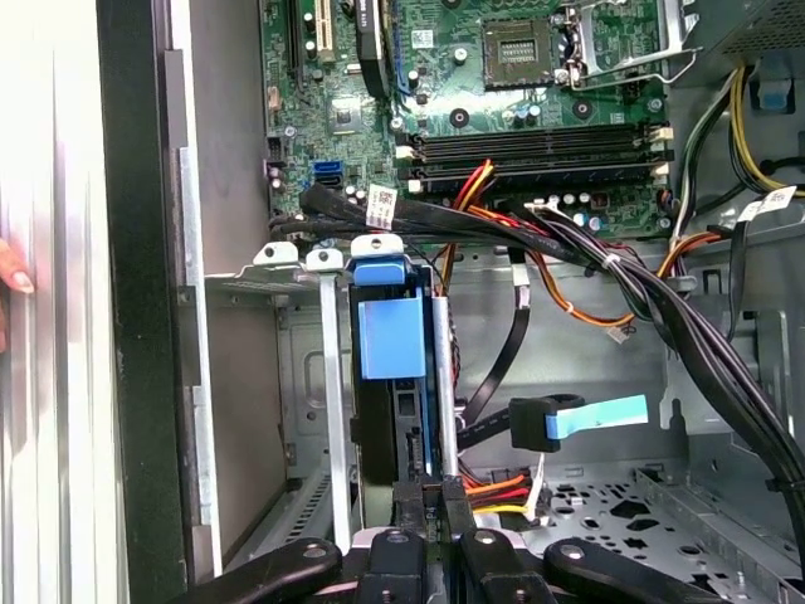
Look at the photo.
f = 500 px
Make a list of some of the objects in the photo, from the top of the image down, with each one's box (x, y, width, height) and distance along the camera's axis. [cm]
- green motherboard: [260, 0, 409, 238], 30.4 cm
- metal CPU socket: [483, 19, 69, 70], 30.2 cm
- black memory slot: [396, 123, 266, 25], 29.6 cm
- black memory slot: [411, 132, 236, 20], 29.7 cm
- black memory slot: [413, 140, 227, 24], 29.4 cm
- black memory slot: [397, 152, 275, 42], 28.5 cm
- orange wire: [436, 159, 58, 137], 23.7 cm
- orange wire: [528, 233, 193, 94], 27.2 cm

